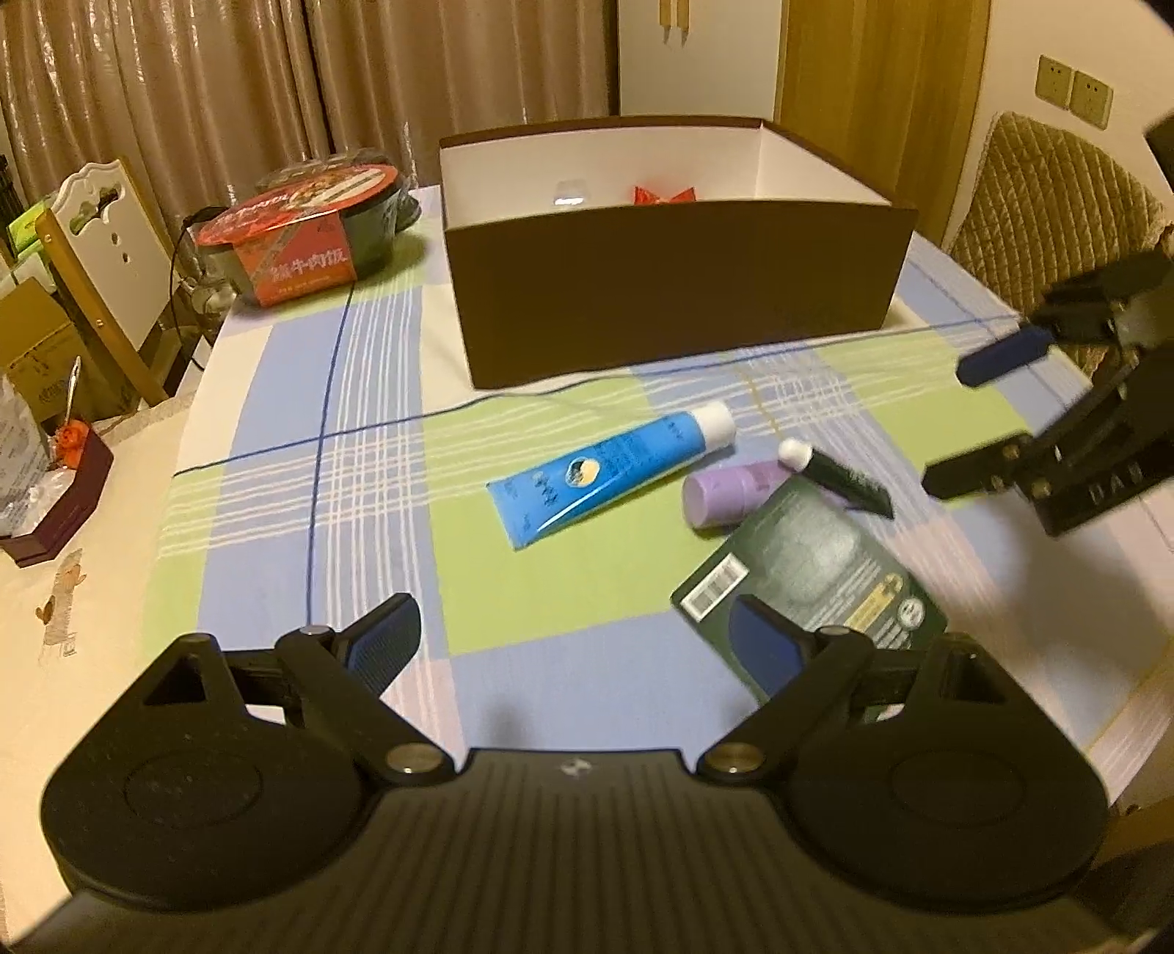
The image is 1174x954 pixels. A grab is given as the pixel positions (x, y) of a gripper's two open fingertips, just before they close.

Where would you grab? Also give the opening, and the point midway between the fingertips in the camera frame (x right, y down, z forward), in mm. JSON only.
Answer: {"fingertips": [[615, 423], [663, 514]], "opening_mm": 71, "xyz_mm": [34, -2, 299]}

